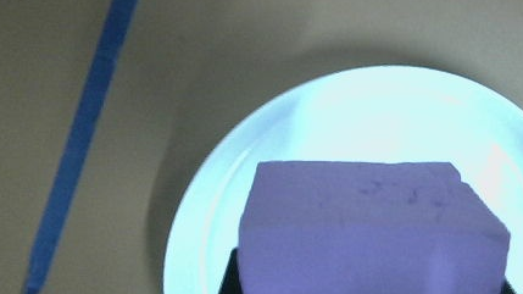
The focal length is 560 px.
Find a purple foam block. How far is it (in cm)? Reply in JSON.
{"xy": [373, 262], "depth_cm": 12.2}
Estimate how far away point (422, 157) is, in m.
0.26
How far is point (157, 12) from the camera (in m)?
0.24
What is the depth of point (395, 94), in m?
0.25
